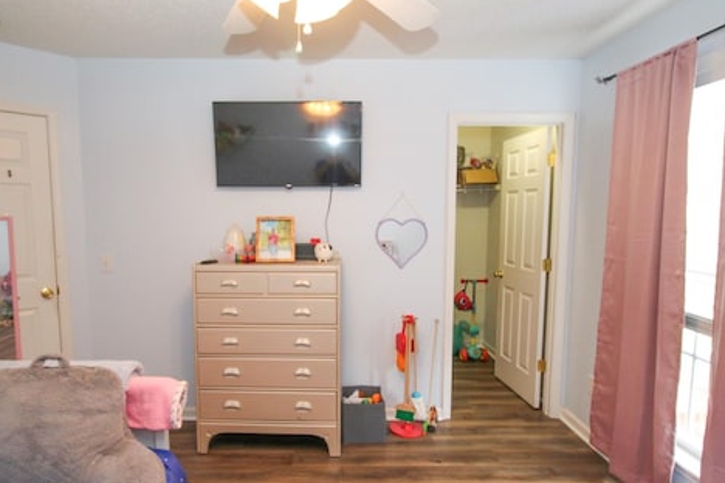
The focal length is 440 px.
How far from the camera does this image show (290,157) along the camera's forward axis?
2.85 m

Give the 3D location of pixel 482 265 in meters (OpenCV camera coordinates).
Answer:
(1.19, 0.25, 4.56)

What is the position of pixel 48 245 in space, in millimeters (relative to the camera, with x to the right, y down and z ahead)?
(-2009, 25, 2678)

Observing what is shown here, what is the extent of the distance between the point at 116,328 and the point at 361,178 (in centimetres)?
196

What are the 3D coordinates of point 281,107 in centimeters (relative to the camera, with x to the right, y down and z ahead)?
(-53, -85, 283)

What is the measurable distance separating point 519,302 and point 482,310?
3.51 ft

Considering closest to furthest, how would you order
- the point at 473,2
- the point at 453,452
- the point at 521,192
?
the point at 473,2 → the point at 453,452 → the point at 521,192

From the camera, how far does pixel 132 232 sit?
287 centimetres

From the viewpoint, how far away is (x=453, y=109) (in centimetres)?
298

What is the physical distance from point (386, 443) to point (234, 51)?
262 centimetres

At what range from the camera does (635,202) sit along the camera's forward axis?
7.57ft

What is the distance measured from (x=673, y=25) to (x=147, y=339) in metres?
3.45

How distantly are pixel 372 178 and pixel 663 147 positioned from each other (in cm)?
154

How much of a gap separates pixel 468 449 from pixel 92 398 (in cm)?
215

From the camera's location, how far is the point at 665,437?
2089 mm

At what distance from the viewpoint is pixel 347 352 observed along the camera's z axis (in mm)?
2988

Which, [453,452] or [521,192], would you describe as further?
[521,192]

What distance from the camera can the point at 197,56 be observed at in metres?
2.82

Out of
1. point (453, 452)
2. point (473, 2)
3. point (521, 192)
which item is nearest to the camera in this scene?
point (473, 2)

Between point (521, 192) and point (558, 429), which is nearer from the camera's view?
point (558, 429)

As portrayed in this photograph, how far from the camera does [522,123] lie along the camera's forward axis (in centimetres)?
304

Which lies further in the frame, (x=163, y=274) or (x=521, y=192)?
(x=521, y=192)

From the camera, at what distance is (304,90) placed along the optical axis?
290 cm
